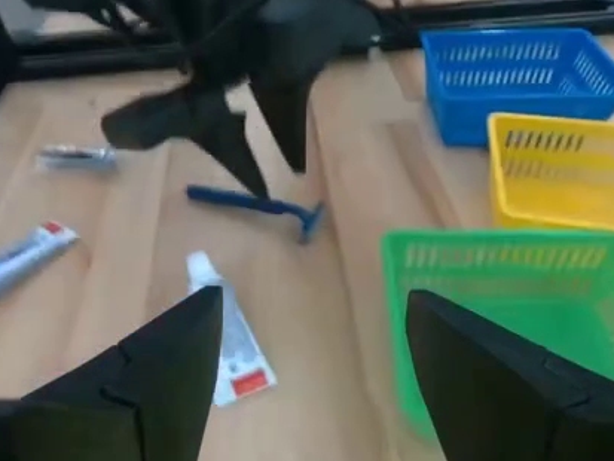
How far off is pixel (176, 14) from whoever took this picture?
26.1 cm

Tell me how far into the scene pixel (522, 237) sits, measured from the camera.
28.6 cm

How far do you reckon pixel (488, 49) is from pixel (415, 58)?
8.9 cm

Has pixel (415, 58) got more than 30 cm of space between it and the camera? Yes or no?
yes

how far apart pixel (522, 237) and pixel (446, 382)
22.2 cm

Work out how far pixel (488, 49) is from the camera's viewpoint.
46.6 cm

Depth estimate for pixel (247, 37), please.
25.7 cm

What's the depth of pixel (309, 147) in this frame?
43.2 cm

